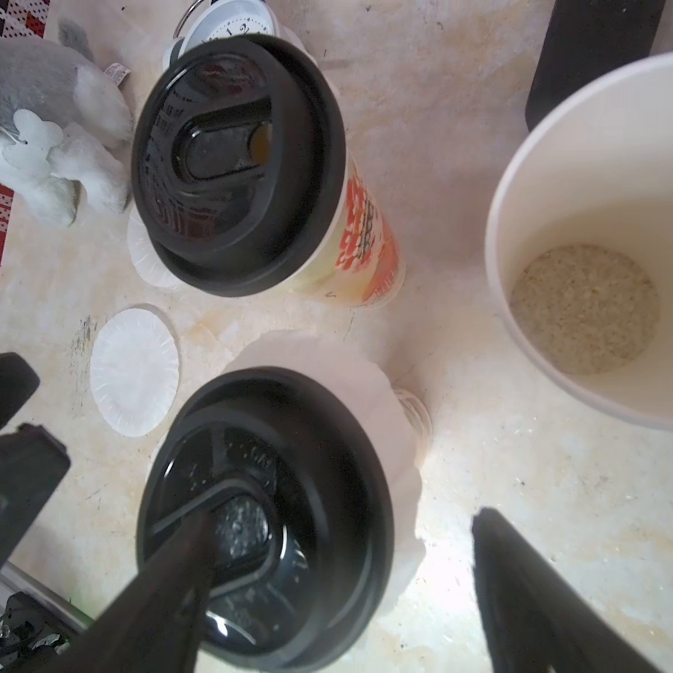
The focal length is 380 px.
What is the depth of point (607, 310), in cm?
19.4
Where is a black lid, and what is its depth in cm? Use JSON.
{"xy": [240, 141], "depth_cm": 13.3}
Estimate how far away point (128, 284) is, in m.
0.40
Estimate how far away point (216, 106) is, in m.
0.13
